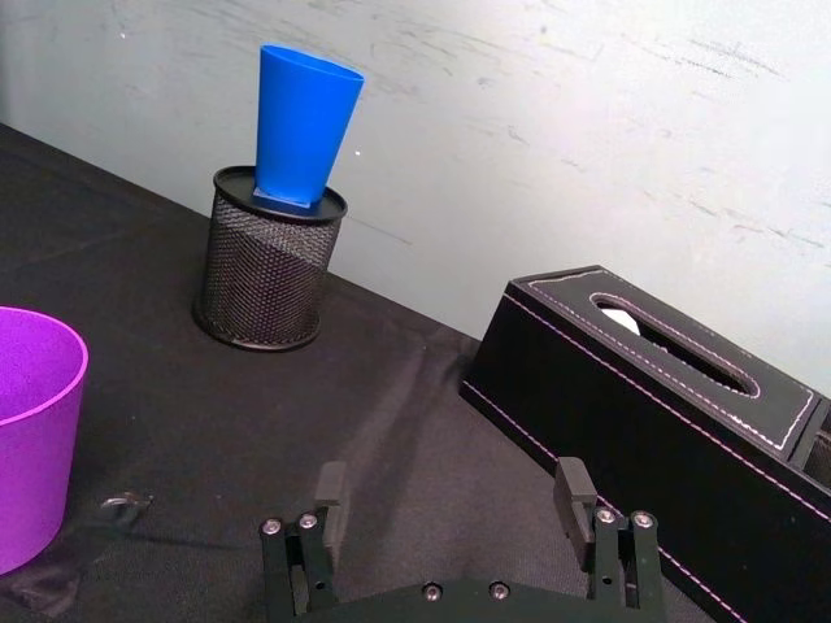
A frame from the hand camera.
The physical width of the blue cup @ <307, 91> comes out to 5 cm.
From the camera's viewpoint, the closer of the purple cup @ <44, 357> and the blue cup @ <307, 91> is the purple cup.
distance from the blue cup @ <307, 91> to the purple cup @ <44, 357> is roughly 19 cm
